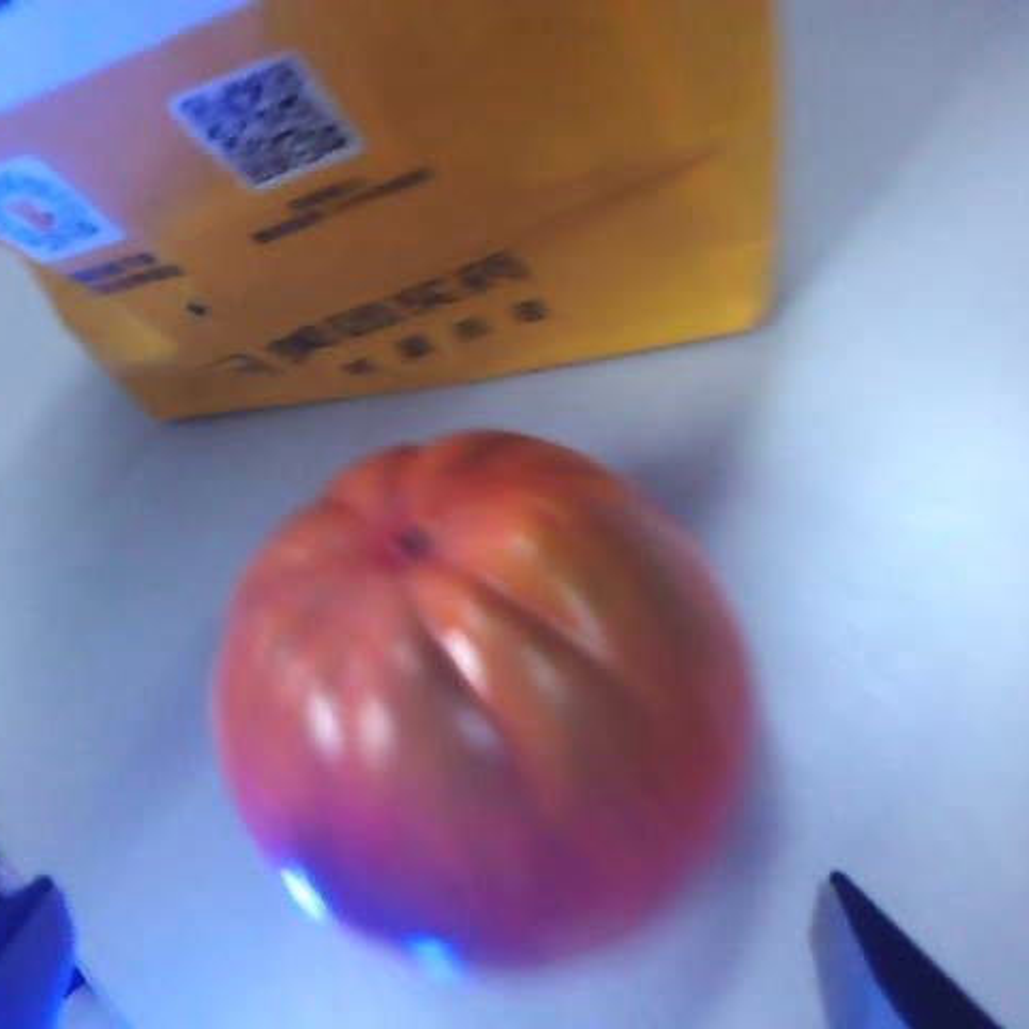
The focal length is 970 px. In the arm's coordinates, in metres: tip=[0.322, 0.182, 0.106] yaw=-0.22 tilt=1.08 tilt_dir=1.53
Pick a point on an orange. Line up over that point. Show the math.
Orange: at (481, 695)
Going straight down, the gripper lands at: (525, 920)
Error right in the picture: about 0.000 m
Error up in the picture: about 0.022 m
Picture right, in the arm's axes = (cos(yaw), sin(yaw)) = (cos(-0.22), sin(-0.22)) = (0.976, -0.218)
Picture up, in the arm's axes = (-sin(yaw), cos(yaw)) = (0.218, 0.976)
Move = error right * picture right + error up * picture up = 0.000 * (0.976, -0.218) + 0.022 * (0.218, 0.976) = (0.005, 0.021) m
New position = tip + move = (0.322, 0.182) + (0.005, 0.021) = (0.327, 0.203) m
Distance to move = sqrt(0.005^2 + 0.021^2) = 0.022 m
Already lined up (within 0.02 m)? 0.022 >= 0.02, so no
